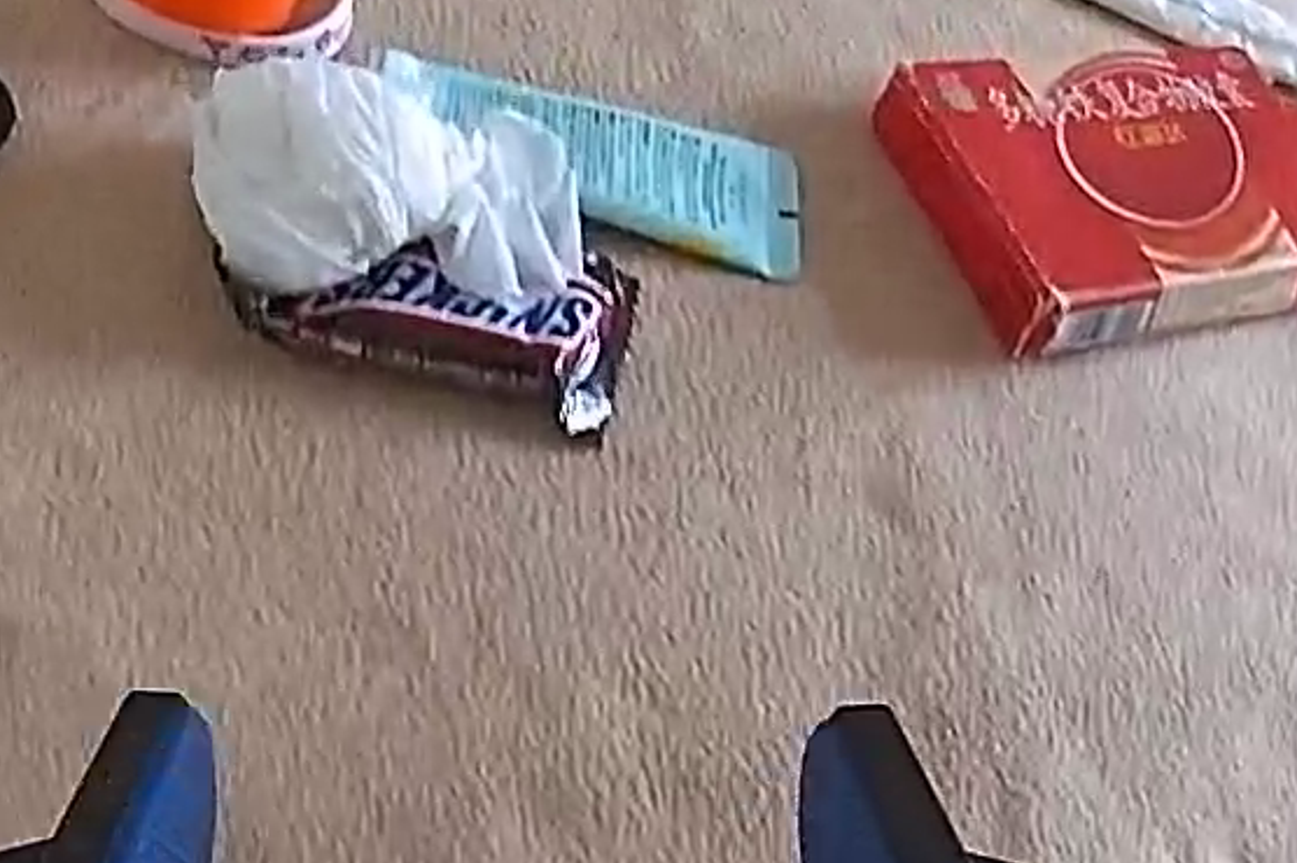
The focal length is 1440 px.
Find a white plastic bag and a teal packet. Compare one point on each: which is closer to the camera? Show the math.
White plastic bag: at (318, 164), depth ≈ 25.6 cm
Teal packet: at (719, 197), depth ≈ 31.2 cm
Comparison: 25.6 < 31.2
Closer to the camera: white plastic bag
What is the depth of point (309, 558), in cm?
24.9
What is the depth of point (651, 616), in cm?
25.6
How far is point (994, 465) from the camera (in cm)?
29.0
